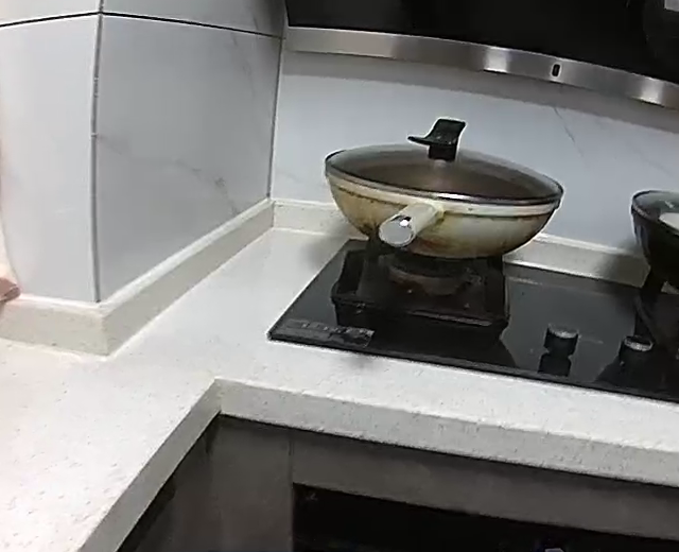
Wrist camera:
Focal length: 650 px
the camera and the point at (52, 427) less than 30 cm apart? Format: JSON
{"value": false}
